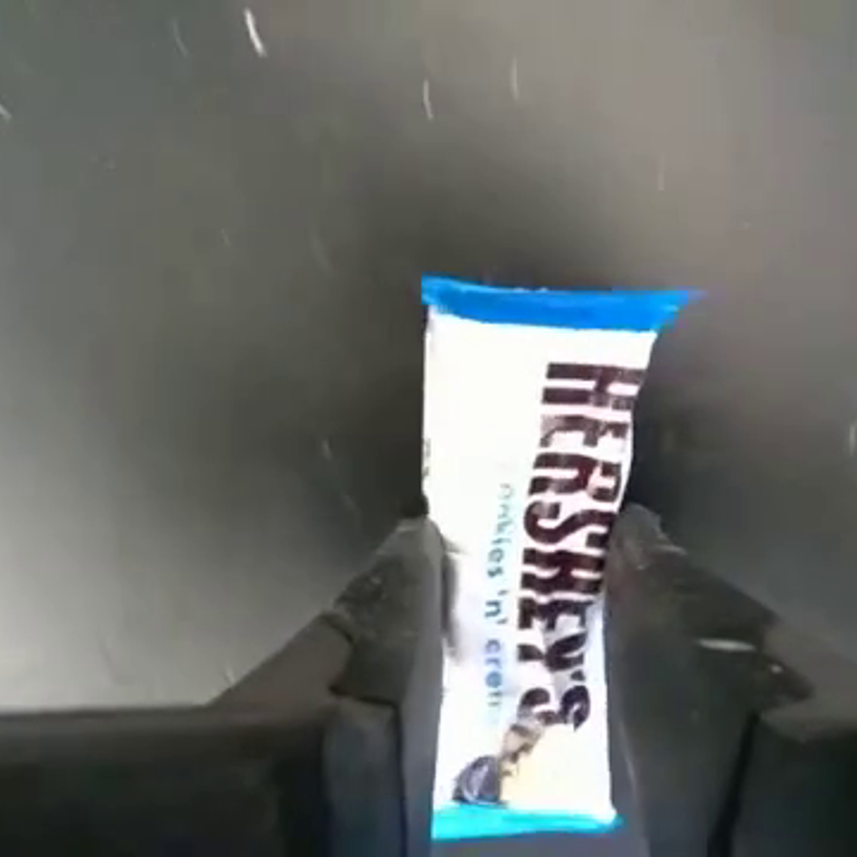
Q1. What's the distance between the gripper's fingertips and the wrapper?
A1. Around 3.0 centimetres to the wrapper.

